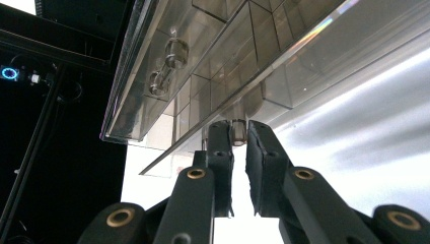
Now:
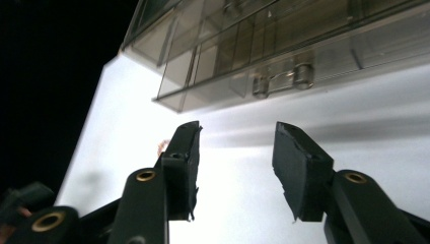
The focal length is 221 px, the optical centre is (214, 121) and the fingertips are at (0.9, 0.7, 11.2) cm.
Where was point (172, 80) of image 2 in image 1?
[159, 149]
